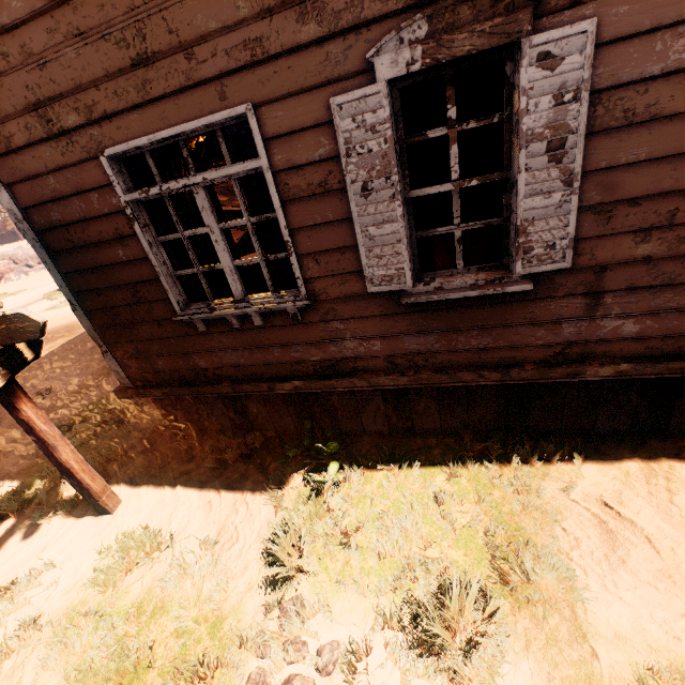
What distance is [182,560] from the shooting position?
3.14m

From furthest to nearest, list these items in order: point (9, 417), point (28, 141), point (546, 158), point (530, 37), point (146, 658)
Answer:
point (9, 417)
point (28, 141)
point (146, 658)
point (546, 158)
point (530, 37)

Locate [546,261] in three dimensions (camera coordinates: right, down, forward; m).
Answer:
(1.47, -0.58, 2.47)

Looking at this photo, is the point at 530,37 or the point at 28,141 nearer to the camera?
the point at 530,37

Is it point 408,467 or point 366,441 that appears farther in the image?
point 366,441

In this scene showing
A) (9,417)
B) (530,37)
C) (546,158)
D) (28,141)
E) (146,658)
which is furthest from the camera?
(9,417)

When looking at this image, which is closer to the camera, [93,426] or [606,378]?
[606,378]

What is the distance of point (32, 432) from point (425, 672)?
12.4 feet

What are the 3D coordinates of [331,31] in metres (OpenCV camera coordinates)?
(-0.07, -1.89, 2.08)

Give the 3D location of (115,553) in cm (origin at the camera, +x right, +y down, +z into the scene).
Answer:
(-219, 203, 330)

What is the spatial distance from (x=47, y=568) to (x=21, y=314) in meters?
2.56

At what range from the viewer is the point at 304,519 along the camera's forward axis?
3.17m

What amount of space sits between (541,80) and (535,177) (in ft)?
1.67

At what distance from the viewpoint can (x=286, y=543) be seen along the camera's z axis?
9.39 feet

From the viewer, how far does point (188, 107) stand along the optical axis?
97.5 inches

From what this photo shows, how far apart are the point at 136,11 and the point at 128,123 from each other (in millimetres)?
686

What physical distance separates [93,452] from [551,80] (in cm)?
637

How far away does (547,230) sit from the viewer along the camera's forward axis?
2354 mm

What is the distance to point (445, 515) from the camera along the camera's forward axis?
2895 mm

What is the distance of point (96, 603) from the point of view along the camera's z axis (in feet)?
9.72

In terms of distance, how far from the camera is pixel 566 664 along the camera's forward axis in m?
2.03

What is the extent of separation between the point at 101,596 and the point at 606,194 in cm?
505

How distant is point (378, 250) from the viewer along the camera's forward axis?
8.79ft
